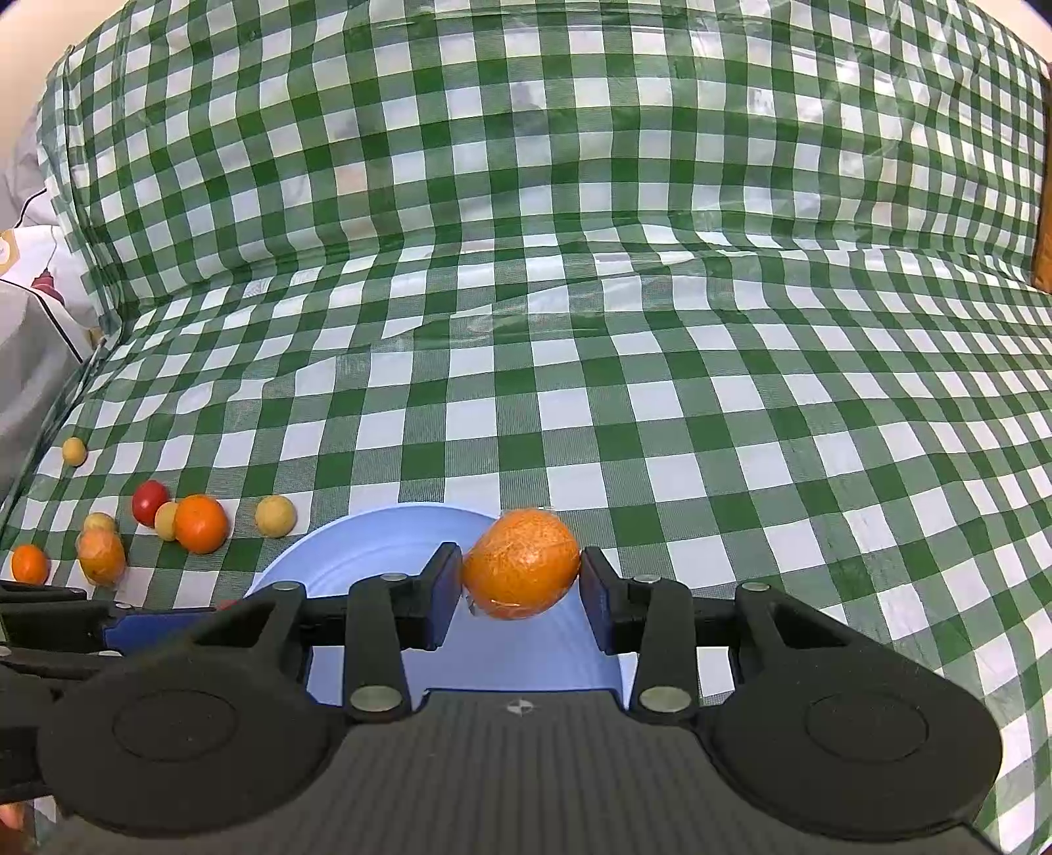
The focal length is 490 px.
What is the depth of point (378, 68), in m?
0.355
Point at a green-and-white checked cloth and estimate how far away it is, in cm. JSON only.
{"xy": [688, 280], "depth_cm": 39.4}
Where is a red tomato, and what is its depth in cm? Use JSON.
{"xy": [151, 494], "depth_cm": 27.7}
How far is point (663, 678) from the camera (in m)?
0.063
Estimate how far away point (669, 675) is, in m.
0.063
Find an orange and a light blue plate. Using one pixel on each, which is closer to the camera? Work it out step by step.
Orange: at (520, 568), depth ~ 13.1 cm
Light blue plate: at (549, 651), depth ~ 22.1 cm
Depths: 13.1 < 22.1
Closer to the camera: orange
